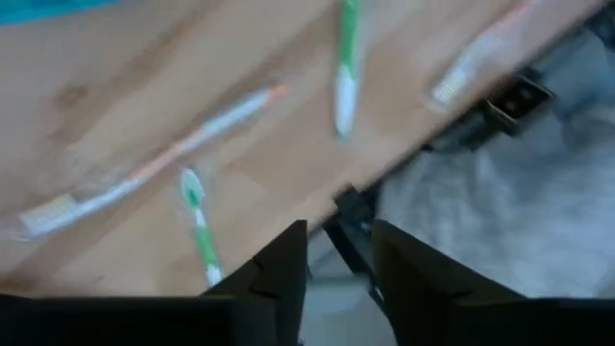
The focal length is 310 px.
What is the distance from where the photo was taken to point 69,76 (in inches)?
6.07

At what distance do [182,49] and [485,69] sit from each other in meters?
0.27

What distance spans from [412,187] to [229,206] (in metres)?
0.21

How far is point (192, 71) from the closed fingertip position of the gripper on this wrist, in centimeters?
13.1

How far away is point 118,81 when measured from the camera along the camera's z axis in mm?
165

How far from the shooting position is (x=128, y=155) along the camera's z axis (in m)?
0.19

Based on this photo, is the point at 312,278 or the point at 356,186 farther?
the point at 312,278

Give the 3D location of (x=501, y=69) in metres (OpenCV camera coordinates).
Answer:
(0.185, -0.103, 0.298)

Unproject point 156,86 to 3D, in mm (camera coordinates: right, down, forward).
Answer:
(-87, -50, 175)

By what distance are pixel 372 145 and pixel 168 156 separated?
17.3 centimetres

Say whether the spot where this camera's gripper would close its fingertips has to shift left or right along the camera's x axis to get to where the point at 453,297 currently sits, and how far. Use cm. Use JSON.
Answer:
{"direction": "right", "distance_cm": 1.7}

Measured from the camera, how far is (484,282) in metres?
0.06

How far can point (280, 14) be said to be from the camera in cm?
18.0

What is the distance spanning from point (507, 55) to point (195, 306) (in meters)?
0.35

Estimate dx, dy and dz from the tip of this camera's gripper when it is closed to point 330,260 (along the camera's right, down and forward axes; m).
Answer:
(0.015, 0.088, 0.283)

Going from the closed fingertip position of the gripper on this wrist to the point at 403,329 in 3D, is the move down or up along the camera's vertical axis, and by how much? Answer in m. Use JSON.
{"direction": "down", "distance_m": 0.021}

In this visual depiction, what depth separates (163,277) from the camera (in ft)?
0.92

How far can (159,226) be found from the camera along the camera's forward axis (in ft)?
0.79

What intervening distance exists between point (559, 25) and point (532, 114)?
9.2 cm

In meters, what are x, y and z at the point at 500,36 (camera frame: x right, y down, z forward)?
(0.166, -0.122, 0.268)

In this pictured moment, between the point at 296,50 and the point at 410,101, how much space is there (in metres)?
0.12

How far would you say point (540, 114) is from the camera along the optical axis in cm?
28.8

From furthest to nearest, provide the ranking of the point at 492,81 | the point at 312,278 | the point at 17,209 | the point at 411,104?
the point at 312,278, the point at 492,81, the point at 411,104, the point at 17,209

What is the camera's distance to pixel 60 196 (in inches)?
7.53

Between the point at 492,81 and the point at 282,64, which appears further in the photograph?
the point at 492,81

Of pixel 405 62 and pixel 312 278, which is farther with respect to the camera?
pixel 312 278

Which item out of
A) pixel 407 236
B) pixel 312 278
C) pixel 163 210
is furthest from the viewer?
pixel 312 278
